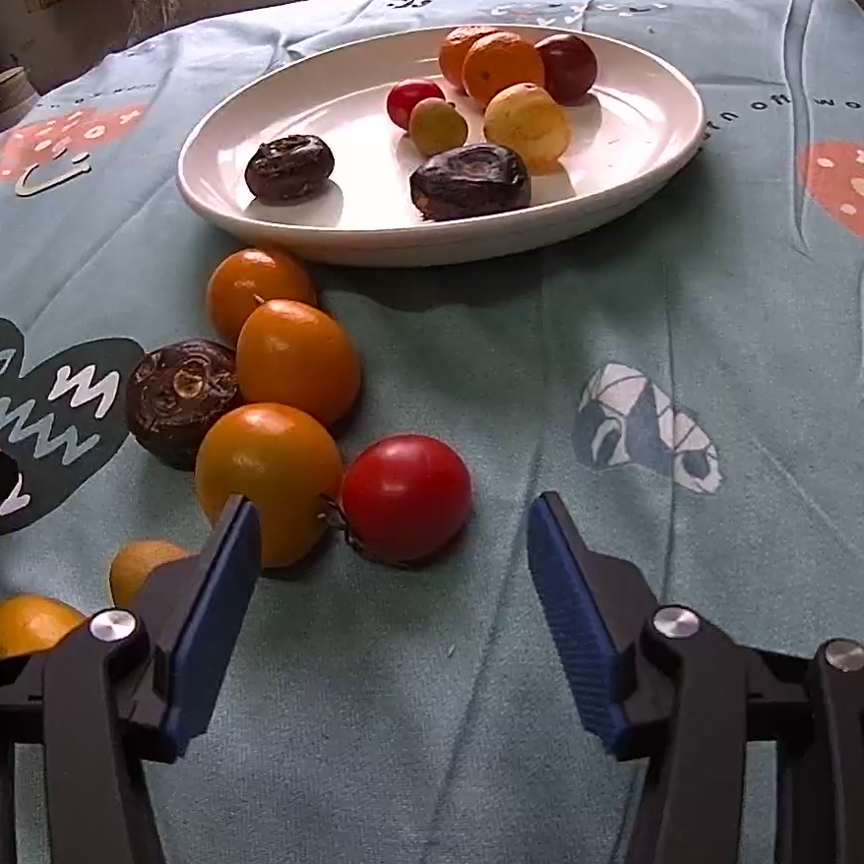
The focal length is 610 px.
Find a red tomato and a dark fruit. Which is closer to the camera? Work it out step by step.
Red tomato: at (407, 486), depth ≈ 13.4 cm
Dark fruit: at (473, 180), depth ≈ 21.5 cm
Comparison: 13.4 < 21.5
Closer to the camera: red tomato
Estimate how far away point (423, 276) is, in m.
0.221
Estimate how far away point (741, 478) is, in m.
0.134
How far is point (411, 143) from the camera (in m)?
0.298
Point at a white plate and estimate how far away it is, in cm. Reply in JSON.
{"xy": [638, 127], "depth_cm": 26.8}
